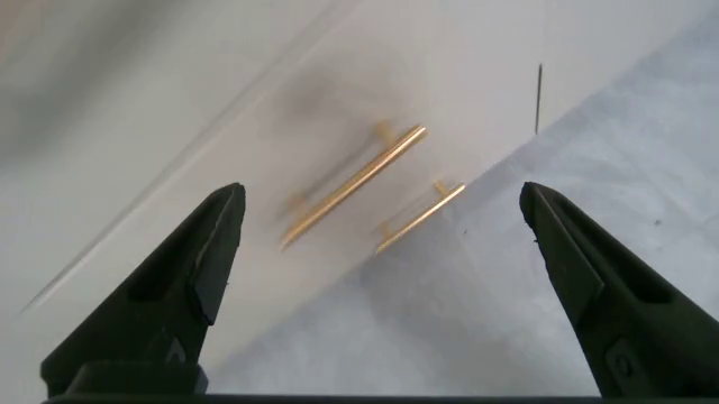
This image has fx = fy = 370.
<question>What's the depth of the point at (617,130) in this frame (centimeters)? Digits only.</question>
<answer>58.2</answer>
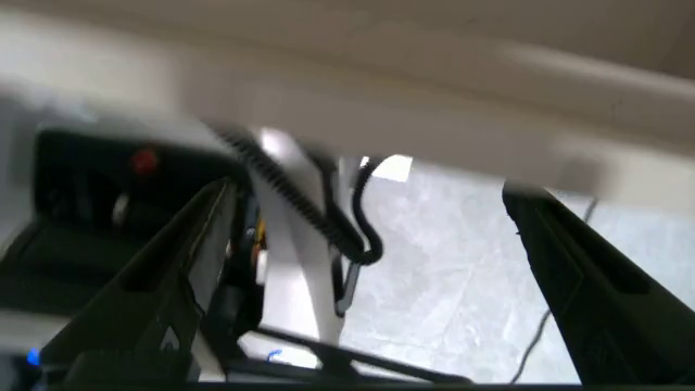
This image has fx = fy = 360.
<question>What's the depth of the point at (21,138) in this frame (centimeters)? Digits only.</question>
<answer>42.5</answer>
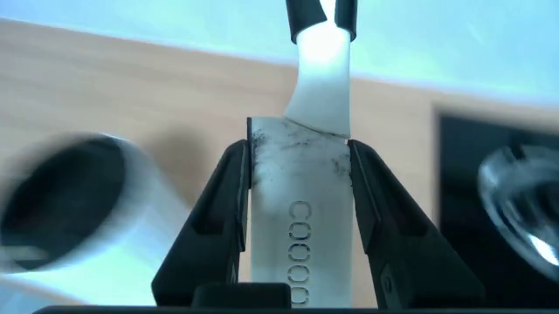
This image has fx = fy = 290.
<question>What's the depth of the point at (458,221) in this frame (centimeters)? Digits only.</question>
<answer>42.5</answer>
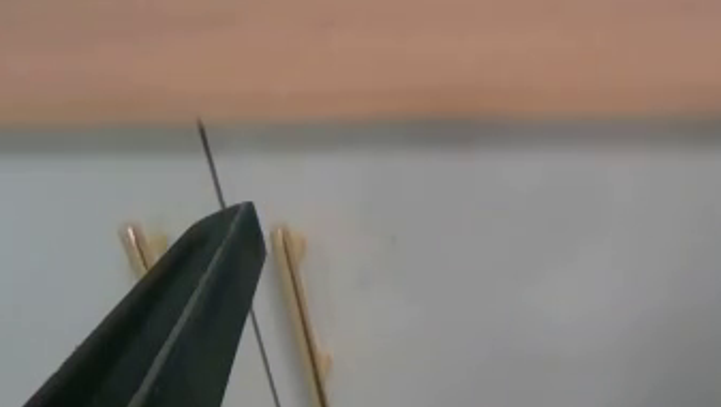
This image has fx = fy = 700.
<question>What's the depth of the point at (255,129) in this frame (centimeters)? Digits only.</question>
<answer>33.7</answer>
